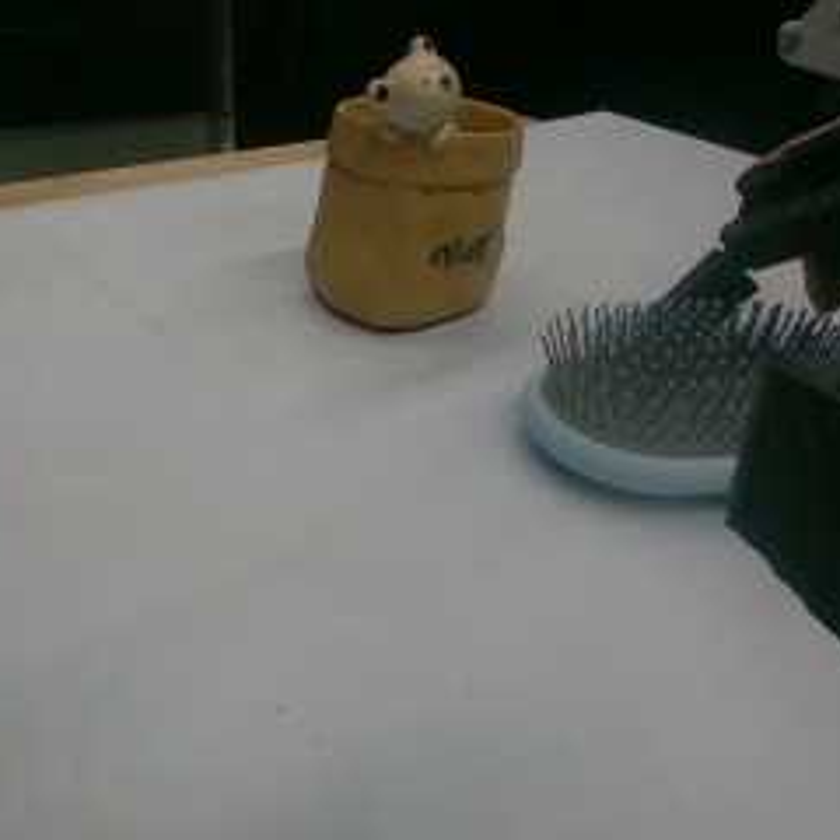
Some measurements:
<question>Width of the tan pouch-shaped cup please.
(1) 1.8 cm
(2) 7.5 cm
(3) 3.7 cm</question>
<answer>2</answer>
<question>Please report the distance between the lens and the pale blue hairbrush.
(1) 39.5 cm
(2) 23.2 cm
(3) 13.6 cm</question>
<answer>2</answer>
